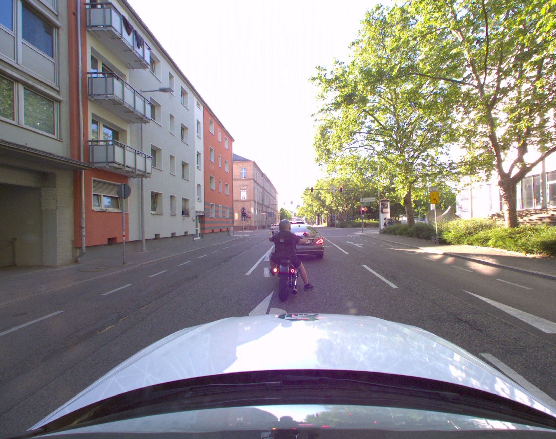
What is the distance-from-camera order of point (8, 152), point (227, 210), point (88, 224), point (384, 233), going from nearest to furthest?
point (8, 152)
point (88, 224)
point (384, 233)
point (227, 210)

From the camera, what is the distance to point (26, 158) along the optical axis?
8.14 m

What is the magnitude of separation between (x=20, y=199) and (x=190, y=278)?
7723mm

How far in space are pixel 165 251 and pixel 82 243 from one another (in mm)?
4278

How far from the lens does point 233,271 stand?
26.1 feet

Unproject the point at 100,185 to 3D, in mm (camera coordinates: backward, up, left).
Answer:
(-11640, 1512, 7886)

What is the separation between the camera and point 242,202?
162ft

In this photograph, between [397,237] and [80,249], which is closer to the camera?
[80,249]

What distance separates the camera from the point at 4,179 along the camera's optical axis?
27.6 feet

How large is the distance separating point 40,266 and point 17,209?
2.39m

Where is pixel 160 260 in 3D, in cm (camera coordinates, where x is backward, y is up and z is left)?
(-1140, -183, 522)

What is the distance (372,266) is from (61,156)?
1192 centimetres

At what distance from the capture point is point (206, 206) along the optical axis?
23.1 meters

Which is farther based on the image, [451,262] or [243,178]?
[243,178]

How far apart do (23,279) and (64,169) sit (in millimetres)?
4052

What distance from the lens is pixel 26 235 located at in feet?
32.0

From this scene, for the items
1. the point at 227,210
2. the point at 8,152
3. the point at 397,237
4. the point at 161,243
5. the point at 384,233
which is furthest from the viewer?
the point at 227,210

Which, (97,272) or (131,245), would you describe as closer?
(97,272)

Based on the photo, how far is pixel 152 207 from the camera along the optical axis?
620 inches

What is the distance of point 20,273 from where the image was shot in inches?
329

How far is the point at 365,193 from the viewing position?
48284mm

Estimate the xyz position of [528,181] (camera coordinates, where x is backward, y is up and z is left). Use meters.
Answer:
(-24.50, 4.06, -26.96)

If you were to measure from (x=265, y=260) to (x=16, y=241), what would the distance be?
913 cm
